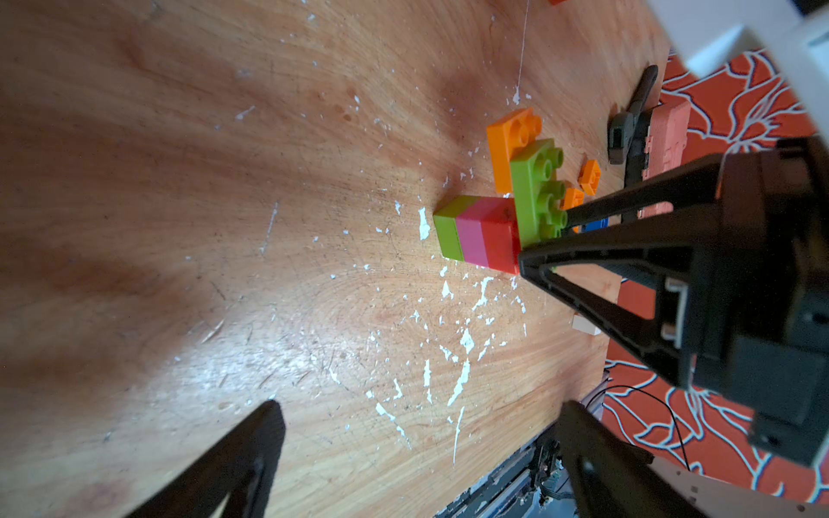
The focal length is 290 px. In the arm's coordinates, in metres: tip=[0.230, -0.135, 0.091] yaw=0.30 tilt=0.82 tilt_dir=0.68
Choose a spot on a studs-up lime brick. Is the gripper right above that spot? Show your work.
Studs-up lime brick: at (536, 187)
Where the gripper would land: (313, 334)
Gap right in the image ≈ 0.090 m
Gap up in the image ≈ 0.067 m
Image right, in the arm's axes = (cos(yaw), sin(yaw)) = (cos(0.30), sin(0.30)) = (0.955, 0.296)
Image up, in the arm's axes = (-sin(yaw), cos(yaw)) = (-0.296, 0.955)
Move = gap right * image right + gap up * image up = 0.090 * (0.955, 0.296) + 0.067 * (-0.296, 0.955) = (0.066, 0.091) m
Goal = tip + move = (0.230, -0.135) + (0.066, 0.091) = (0.296, -0.044) m
Length of the move = sqrt(0.066^2 + 0.091^2) = 0.112 m
Lined up (within 0.02 m)? 0.112 >= 0.02, so no
